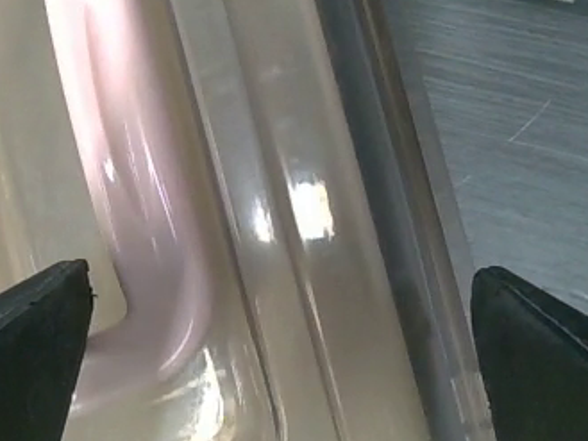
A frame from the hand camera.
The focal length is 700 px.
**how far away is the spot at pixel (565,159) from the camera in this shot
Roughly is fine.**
33 cm

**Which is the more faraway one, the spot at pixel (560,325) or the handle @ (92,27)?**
the handle @ (92,27)

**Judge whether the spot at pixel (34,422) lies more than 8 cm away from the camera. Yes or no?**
yes

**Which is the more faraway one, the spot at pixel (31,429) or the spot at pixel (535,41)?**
the spot at pixel (535,41)

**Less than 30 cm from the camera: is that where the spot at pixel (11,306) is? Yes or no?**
yes

